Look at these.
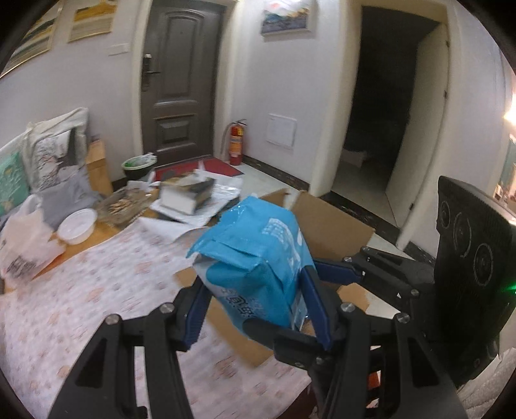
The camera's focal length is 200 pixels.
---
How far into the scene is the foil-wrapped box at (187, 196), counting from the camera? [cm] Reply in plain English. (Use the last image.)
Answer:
I'd estimate 45 cm.
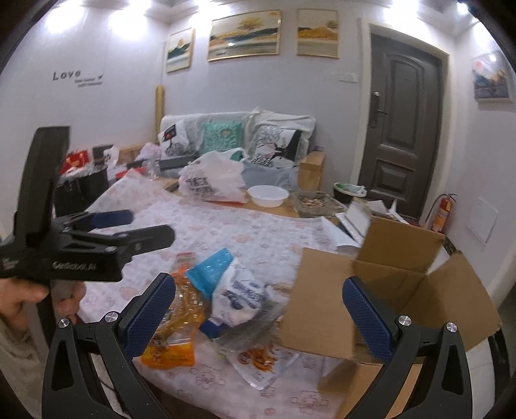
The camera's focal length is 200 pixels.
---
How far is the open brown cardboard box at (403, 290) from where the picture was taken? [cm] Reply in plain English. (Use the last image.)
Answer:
Close to 24 cm.
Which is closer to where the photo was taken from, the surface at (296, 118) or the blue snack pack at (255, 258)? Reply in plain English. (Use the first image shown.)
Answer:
The blue snack pack at (255, 258) is nearer the lens.
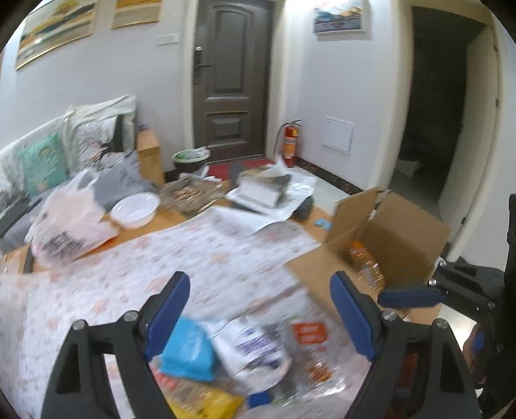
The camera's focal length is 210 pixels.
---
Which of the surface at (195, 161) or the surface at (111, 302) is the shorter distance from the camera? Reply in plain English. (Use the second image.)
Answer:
It looks like the surface at (111, 302) is nearer.
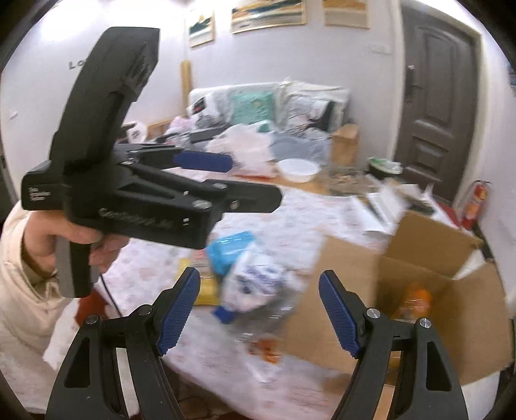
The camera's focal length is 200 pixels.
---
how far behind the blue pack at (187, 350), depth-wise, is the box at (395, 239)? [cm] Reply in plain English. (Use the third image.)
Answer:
10 cm more distance.
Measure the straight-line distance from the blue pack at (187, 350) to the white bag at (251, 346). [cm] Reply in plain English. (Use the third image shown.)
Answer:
~8 cm
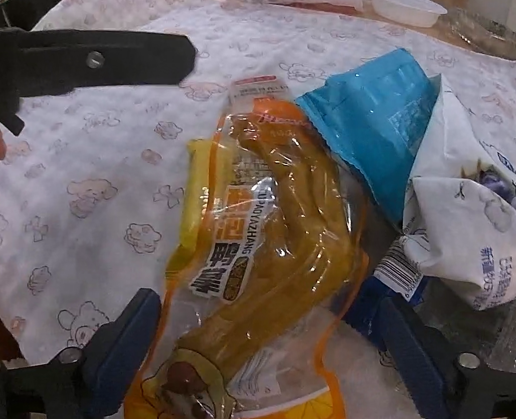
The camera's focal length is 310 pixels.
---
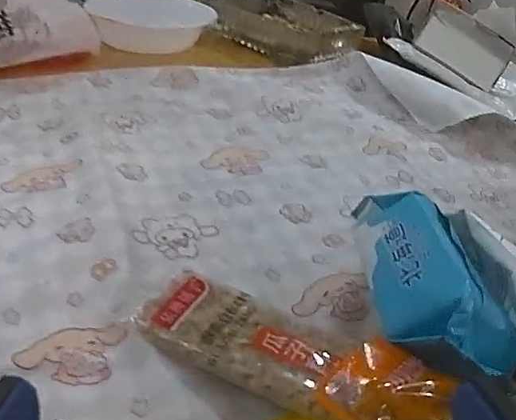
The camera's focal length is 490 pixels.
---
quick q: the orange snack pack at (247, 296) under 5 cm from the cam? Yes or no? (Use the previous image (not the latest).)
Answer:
no
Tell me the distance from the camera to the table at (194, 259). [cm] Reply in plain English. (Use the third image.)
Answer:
About 39 cm.
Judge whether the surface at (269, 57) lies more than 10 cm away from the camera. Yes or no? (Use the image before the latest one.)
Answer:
yes
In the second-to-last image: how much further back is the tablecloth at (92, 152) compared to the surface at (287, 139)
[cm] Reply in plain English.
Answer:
Roughly 7 cm.
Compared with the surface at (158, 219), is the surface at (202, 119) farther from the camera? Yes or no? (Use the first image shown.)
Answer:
yes
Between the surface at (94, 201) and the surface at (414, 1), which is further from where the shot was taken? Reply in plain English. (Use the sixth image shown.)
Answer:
It's the surface at (414, 1).
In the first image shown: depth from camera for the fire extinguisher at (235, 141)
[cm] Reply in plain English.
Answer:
Around 197 cm.
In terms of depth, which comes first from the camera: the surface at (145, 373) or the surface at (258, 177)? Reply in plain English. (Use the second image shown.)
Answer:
It looks like the surface at (145, 373) is nearer.
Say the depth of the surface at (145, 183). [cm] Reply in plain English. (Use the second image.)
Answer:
It's 64 cm away.
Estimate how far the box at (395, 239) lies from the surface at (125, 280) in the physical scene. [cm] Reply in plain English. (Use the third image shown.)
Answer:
I'd say 51 cm.
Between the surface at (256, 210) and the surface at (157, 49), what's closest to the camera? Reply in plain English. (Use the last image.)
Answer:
The surface at (256, 210) is closer to the camera.
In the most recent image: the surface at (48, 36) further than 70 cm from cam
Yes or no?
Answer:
no
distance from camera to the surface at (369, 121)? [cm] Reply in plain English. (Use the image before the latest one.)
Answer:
About 12 cm from the camera.
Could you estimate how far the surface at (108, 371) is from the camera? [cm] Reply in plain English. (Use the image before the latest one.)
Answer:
7 cm from the camera.
